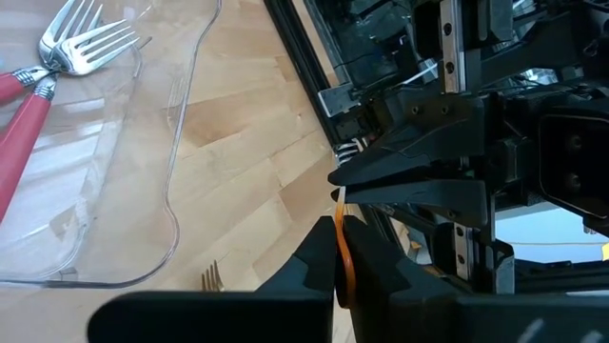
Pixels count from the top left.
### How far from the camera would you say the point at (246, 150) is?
15.4 in, roughly.

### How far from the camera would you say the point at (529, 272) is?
20.4 in, roughly.

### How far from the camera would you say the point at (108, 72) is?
10.6 in, roughly.

